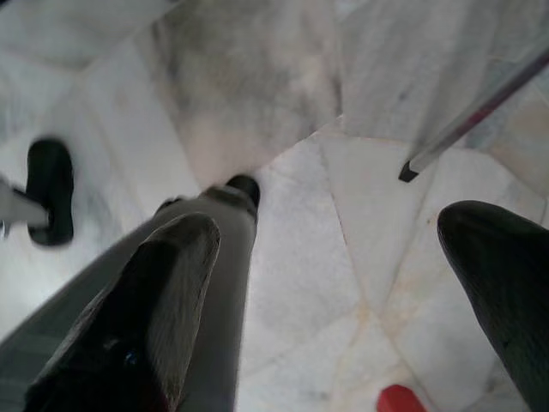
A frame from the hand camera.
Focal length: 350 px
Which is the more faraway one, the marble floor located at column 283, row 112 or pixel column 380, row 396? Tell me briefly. The more distant is pixel column 380, row 396.
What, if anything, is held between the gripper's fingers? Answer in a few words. Nothing
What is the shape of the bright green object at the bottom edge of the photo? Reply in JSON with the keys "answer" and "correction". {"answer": null, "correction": "The bright object at the bottom edge is red, not green; only its rounded end is in view."}
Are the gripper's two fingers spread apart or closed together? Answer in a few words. Spread apart
